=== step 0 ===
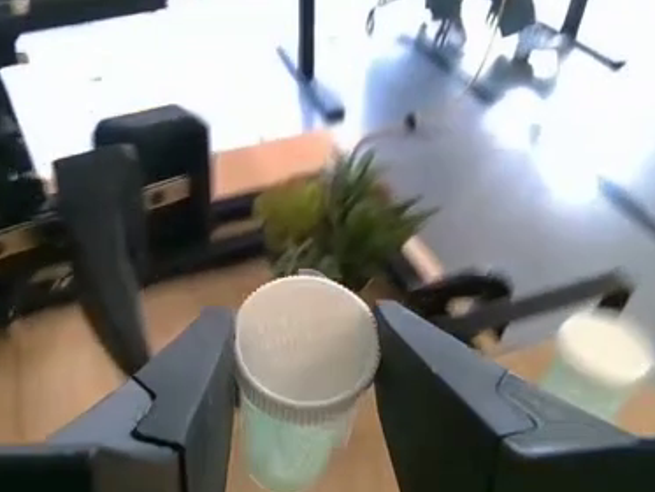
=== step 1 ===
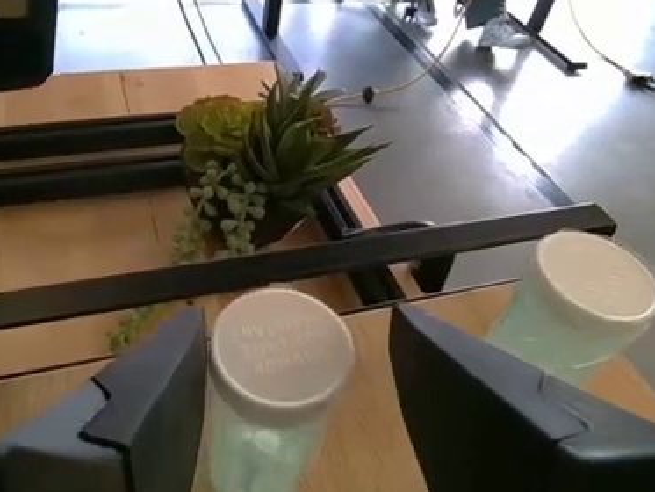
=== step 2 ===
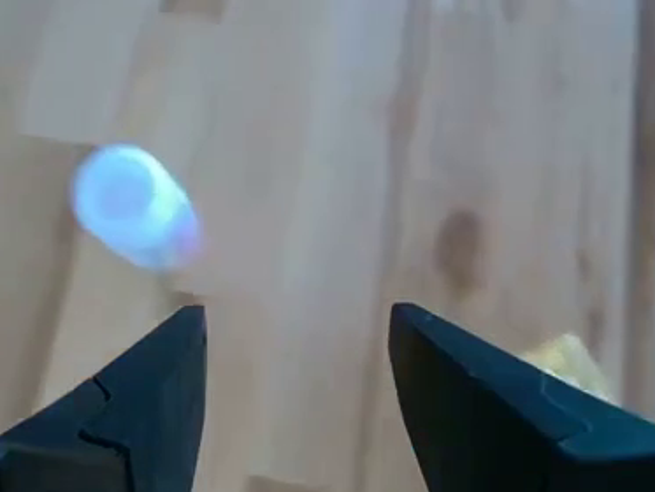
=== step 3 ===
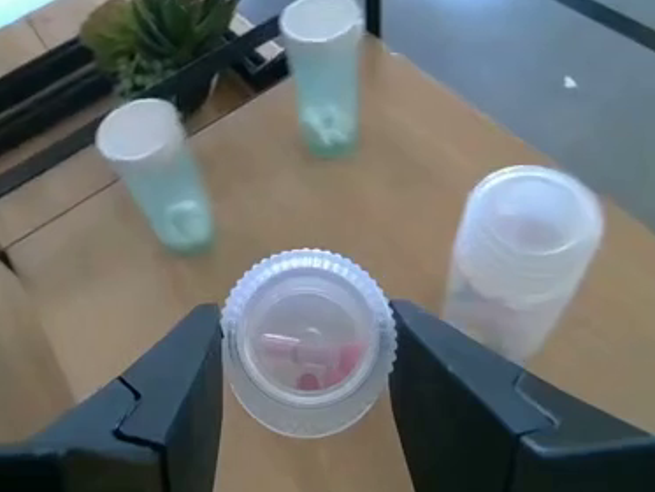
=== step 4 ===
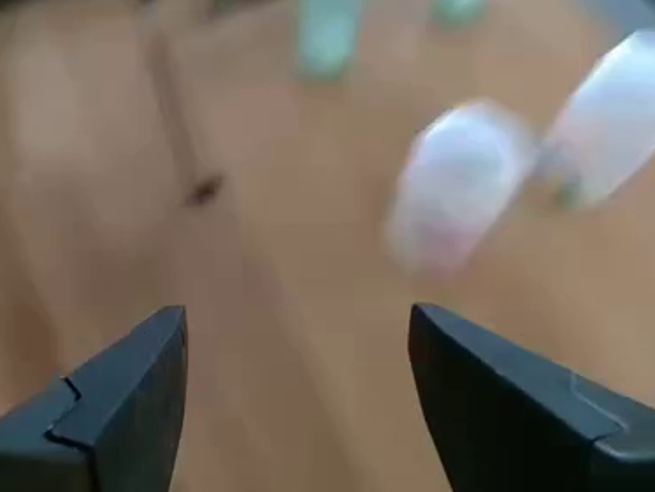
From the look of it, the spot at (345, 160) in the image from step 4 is 24cm from the camera.
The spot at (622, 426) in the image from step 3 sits 7cm from the camera.
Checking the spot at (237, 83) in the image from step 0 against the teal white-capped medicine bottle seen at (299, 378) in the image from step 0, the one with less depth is the teal white-capped medicine bottle seen at (299, 378) in the image from step 0.
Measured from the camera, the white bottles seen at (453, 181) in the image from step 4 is 18cm away.
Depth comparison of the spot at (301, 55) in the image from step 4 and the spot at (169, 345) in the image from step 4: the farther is the spot at (301, 55) in the image from step 4.
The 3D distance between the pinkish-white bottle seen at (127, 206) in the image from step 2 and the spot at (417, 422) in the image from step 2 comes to 12cm.
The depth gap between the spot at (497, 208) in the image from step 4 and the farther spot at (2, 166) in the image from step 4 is 21cm.
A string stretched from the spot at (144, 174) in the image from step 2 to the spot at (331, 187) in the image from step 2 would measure 9cm.
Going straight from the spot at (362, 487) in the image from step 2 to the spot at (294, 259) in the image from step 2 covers 9cm.
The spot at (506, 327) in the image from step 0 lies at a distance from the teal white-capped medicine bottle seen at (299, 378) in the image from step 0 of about 17cm.
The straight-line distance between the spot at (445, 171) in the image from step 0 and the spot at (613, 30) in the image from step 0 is 152cm.
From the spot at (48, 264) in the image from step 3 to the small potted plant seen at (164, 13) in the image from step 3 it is 24cm.
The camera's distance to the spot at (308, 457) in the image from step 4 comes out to 33cm.
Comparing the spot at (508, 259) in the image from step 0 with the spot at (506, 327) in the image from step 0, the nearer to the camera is the spot at (506, 327) in the image from step 0.
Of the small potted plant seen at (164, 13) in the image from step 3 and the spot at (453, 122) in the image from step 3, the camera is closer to the spot at (453, 122) in the image from step 3.
